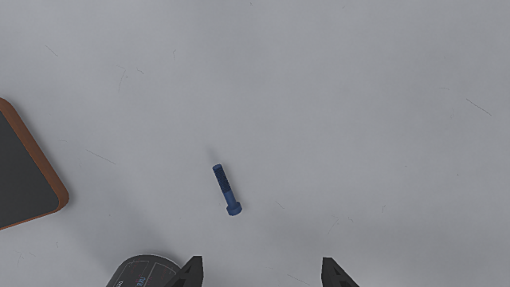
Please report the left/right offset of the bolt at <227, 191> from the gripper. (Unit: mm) Left 21 mm.
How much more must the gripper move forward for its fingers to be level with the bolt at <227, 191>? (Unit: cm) 4.6 cm.
